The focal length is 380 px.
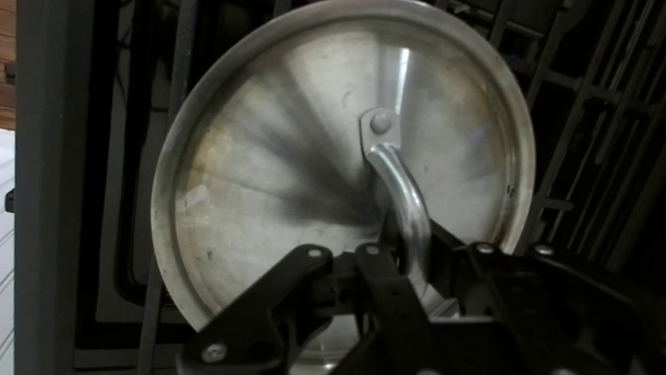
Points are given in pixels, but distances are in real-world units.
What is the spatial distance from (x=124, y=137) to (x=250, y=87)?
0.445 ft

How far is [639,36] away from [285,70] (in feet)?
1.088

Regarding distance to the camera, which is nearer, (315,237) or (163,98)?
(315,237)

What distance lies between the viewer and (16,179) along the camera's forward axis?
0.702 ft

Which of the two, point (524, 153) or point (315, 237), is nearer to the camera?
point (315, 237)

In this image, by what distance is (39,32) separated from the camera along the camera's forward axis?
0.194 meters

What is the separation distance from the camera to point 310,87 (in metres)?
0.159

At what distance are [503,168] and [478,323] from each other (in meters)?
0.131

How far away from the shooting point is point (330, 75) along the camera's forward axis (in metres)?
0.159

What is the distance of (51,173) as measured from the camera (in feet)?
0.706

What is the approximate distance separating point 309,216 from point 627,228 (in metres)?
0.402

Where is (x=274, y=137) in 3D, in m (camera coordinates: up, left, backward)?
(0.022, 0.026, -0.164)

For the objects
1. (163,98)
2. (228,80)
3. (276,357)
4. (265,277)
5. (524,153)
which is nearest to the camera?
(276,357)

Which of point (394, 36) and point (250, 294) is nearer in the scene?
point (250, 294)

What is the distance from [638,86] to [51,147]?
1.476 feet

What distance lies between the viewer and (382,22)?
160mm

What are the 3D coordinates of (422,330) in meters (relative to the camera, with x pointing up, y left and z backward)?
(-0.030, -0.019, -0.082)

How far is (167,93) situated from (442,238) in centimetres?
20.0

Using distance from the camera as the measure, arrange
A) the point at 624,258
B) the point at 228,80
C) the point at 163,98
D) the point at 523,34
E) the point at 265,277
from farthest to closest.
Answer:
the point at 624,258 → the point at 523,34 → the point at 163,98 → the point at 228,80 → the point at 265,277

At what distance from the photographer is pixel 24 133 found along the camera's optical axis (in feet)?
0.678

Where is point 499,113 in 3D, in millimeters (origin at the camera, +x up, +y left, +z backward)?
(39, -83, -194)

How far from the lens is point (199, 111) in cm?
15.6

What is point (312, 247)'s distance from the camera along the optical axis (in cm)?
12.5
